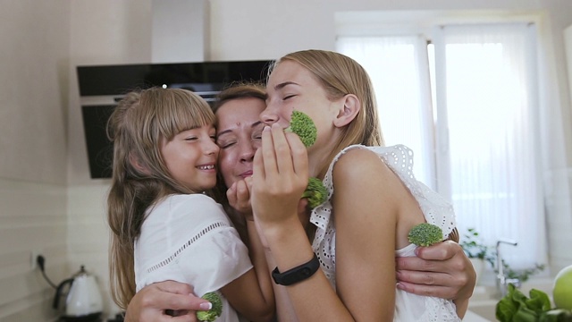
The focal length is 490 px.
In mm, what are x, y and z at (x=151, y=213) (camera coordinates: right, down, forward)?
(-294, 114, 1068)

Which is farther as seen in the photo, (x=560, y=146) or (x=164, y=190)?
(x=560, y=146)

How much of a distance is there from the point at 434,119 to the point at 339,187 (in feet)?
8.80

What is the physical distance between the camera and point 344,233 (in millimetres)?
850

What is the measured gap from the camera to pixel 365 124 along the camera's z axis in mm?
1077

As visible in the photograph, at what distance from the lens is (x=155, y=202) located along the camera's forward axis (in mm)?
1105

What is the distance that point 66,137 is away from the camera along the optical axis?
116 inches

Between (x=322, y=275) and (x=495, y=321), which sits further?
(x=495, y=321)

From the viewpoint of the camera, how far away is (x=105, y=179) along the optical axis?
2928mm

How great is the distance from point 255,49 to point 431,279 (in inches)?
90.8

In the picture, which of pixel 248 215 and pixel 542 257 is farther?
pixel 542 257

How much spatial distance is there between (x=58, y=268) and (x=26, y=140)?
0.81 metres

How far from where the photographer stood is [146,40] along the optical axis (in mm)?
2984

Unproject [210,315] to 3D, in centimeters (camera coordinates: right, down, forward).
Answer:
(-14, 28, 88)

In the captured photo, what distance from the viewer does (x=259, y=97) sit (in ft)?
4.33

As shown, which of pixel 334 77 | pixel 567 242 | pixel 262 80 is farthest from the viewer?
pixel 567 242

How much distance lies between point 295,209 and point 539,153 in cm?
301

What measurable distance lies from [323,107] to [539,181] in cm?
277

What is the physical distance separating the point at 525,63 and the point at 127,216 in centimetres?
302

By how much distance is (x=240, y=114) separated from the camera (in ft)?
4.09

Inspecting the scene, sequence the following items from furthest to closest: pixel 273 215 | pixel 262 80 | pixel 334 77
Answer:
pixel 262 80, pixel 334 77, pixel 273 215

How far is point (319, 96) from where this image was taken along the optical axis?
1013 mm

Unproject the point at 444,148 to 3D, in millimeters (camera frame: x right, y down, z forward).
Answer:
(1067, -87, 3289)
